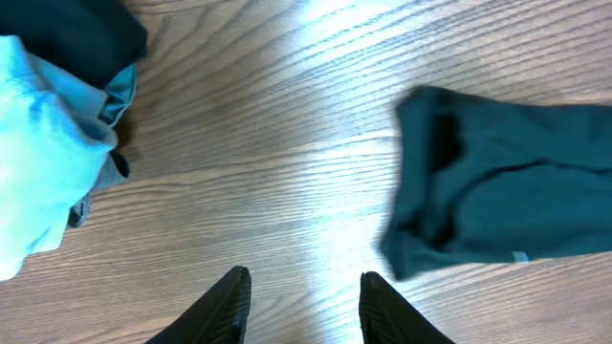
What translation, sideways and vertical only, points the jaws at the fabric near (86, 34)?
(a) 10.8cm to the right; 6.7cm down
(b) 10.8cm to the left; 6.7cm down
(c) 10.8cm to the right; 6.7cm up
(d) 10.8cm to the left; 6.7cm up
(d)
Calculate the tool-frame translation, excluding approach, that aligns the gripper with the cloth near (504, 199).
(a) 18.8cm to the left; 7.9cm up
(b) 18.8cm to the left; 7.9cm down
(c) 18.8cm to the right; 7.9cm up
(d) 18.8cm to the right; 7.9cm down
(d)
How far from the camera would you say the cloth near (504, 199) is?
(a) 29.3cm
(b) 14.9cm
(a)
